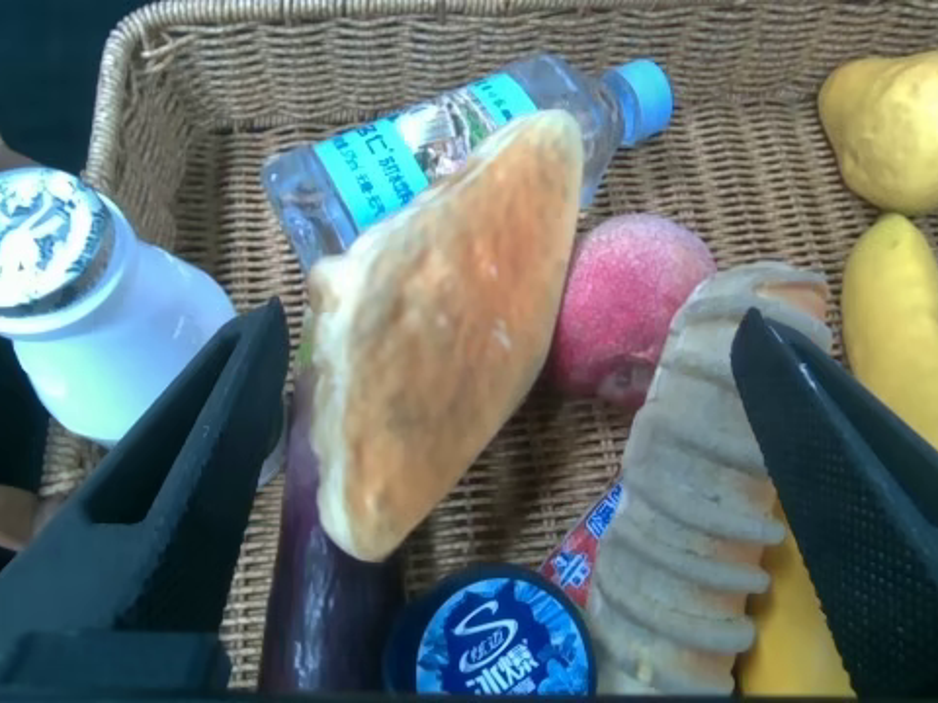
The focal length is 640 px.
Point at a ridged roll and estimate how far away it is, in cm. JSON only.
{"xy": [700, 469], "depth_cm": 17.1}
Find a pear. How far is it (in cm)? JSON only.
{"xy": [917, 118], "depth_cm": 25.8}
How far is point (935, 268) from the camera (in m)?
0.24
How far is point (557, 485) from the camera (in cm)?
25.2
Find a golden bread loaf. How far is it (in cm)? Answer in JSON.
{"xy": [426, 334], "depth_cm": 18.7}
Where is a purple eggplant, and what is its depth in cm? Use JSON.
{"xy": [321, 625], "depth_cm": 18.9}
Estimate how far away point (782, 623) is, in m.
0.19
